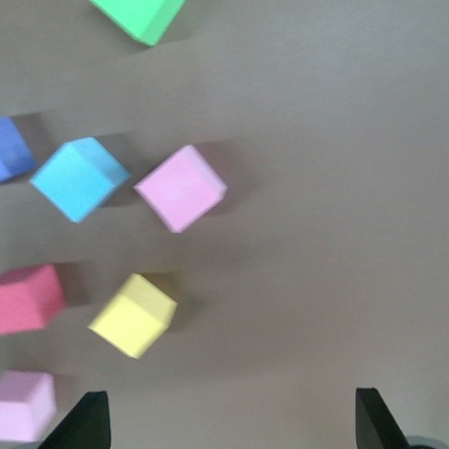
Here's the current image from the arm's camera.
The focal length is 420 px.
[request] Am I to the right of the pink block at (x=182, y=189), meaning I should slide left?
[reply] Yes
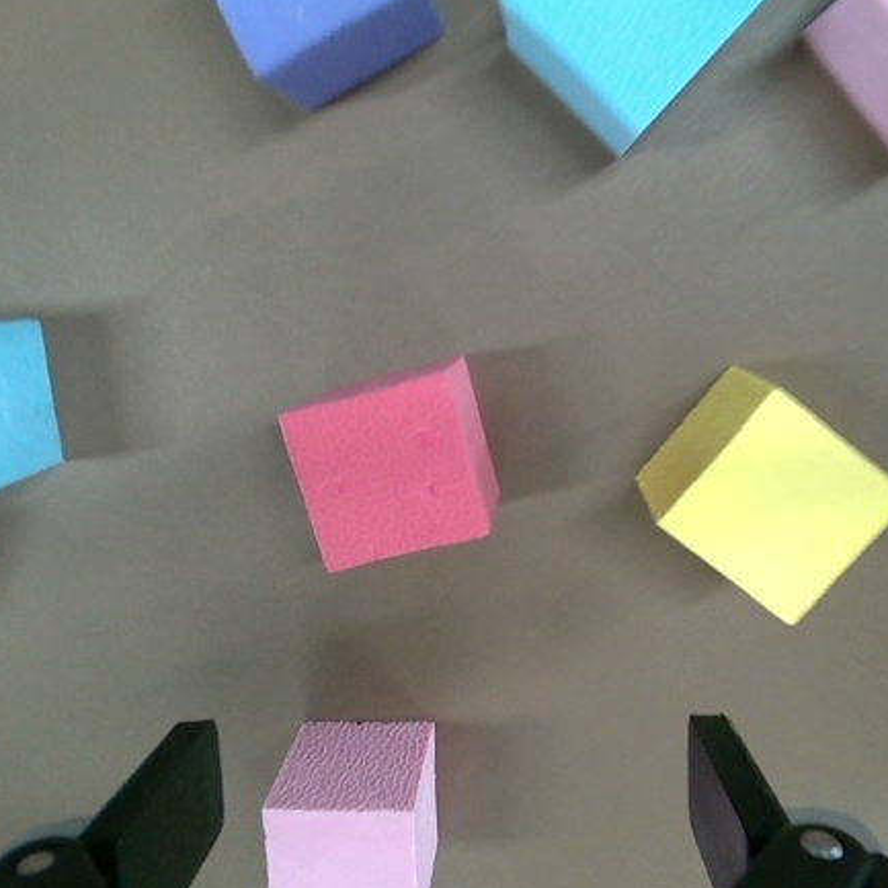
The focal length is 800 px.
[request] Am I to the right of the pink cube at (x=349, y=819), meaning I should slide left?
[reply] Yes
